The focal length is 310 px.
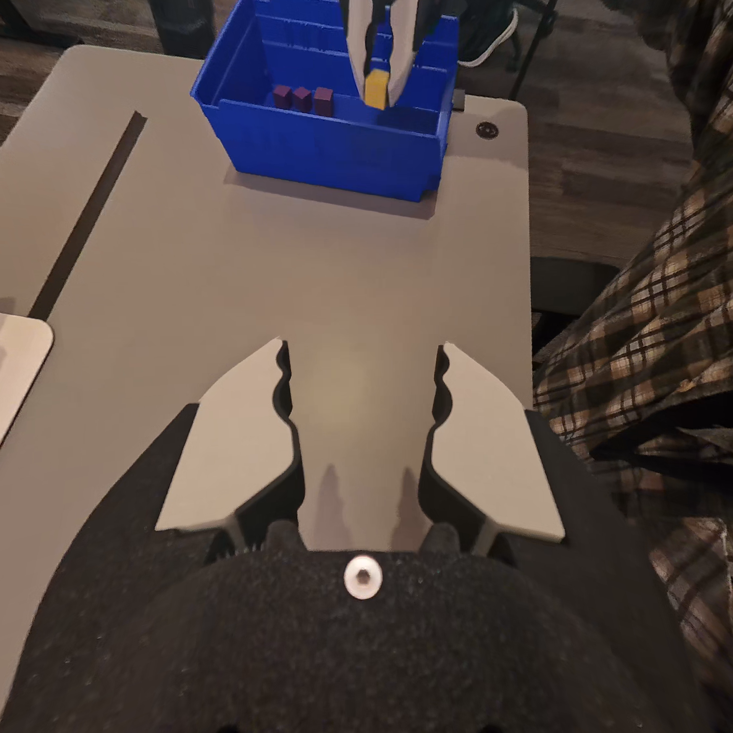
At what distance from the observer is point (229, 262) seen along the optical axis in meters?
0.394

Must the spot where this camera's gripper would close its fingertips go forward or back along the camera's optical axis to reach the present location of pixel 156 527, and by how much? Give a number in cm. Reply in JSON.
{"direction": "back", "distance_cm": 8.4}

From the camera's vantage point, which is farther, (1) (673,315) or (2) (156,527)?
(1) (673,315)

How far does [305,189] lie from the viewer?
43.2 cm

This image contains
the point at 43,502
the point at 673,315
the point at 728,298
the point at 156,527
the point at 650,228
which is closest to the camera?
the point at 156,527

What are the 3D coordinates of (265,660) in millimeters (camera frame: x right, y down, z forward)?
(-13, 39, 41)

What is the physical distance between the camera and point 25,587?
28.5 centimetres

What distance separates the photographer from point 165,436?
0.078 metres

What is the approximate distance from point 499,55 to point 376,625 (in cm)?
246.2

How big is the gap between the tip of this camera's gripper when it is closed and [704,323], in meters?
0.269

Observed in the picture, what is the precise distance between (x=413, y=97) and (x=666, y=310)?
458 millimetres

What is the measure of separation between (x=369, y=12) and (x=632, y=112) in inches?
81.35

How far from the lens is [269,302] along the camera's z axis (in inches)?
14.90

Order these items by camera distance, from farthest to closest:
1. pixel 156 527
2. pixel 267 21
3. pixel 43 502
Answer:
pixel 267 21 > pixel 43 502 > pixel 156 527

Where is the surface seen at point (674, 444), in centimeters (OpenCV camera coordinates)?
(25.5, 6.5, 25.5)

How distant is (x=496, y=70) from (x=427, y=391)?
213.0 centimetres

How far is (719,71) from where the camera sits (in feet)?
0.859

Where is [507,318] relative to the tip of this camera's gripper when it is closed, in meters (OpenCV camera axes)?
(0.176, -0.050, 0.237)

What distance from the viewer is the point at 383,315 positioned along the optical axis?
37.8 cm

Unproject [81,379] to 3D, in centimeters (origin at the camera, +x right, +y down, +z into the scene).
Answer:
(-31.8, 1.4, 34.4)

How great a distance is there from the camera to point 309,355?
1.181ft

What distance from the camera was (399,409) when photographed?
34.4cm

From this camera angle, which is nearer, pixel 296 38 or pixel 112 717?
pixel 112 717

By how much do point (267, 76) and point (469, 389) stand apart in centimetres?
61.7

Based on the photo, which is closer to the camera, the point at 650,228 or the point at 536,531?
the point at 536,531

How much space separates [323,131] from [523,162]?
30.6 cm

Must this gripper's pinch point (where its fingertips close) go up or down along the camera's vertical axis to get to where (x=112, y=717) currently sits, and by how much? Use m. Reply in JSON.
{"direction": "down", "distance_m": 0.051}
